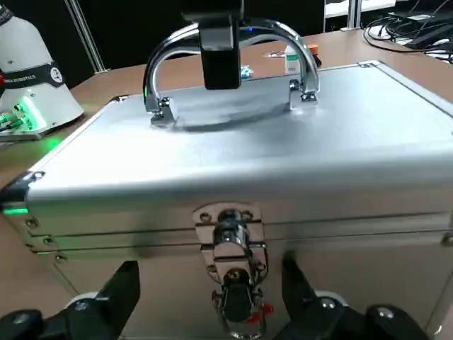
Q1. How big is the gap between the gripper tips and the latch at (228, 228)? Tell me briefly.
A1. Distance is 4.3 centimeters.

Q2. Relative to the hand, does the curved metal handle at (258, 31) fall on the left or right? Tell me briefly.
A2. Right, judging by the image.

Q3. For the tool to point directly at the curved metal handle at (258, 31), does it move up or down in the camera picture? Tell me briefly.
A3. Go up to aim at the curved metal handle at (258, 31).

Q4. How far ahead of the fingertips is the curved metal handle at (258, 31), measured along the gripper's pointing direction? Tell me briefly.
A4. The curved metal handle at (258, 31): 1.0 centimeters.

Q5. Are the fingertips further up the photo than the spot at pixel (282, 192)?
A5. No.

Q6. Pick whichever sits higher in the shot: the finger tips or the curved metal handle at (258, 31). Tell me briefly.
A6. In the shot, the curved metal handle at (258, 31) appears higher than the finger tips.

